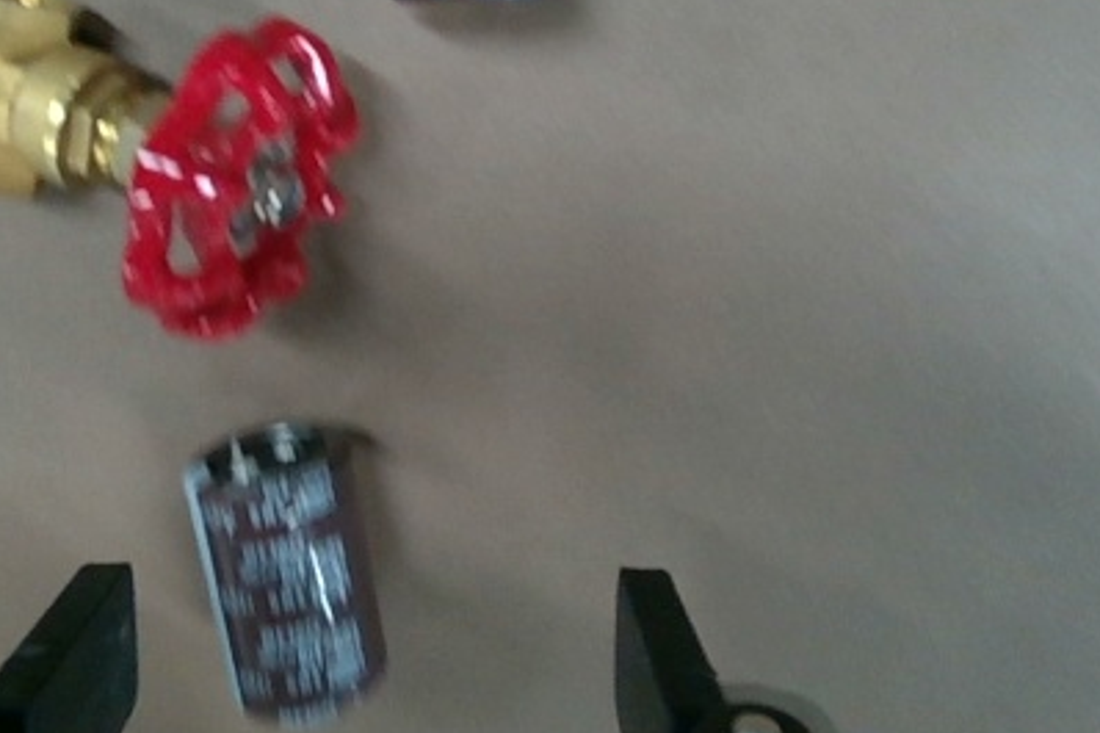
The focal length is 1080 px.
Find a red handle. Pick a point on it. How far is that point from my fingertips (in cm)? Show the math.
Where the fingertips would meet: at (372, 646), depth ≈ 16.4 cm
Red handle: at (230, 181), depth ≈ 15.3 cm
Ahead = object depth - fingertip depth = 15.3 - 16.4 = -1.1 cm
Right of the fingertips ≈ -2.0 cm
Down from the fingertips ≈ -7.1 cm
Distance = √(ahead² + right² + down²) = √((-1.1)² + (-2.0)² + (-7.1)²) = 7.5 cm
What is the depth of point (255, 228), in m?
0.166
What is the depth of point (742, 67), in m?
0.184
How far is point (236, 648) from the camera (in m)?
0.189
